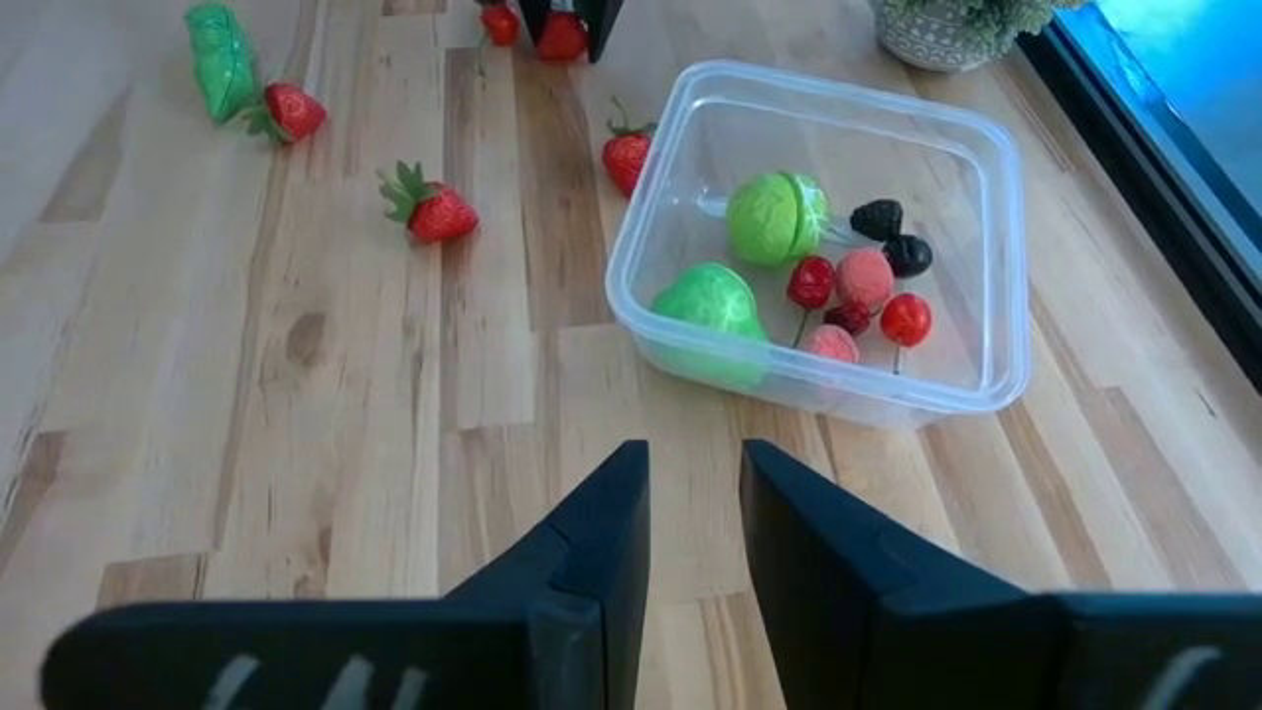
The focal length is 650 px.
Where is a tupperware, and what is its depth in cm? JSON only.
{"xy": [756, 119], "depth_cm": 35.5}
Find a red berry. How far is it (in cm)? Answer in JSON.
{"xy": [904, 316], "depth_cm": 31.0}
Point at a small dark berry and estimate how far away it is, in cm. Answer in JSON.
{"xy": [874, 217], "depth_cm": 33.8}
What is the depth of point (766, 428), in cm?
29.8
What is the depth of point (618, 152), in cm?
36.0
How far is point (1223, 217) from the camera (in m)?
0.38
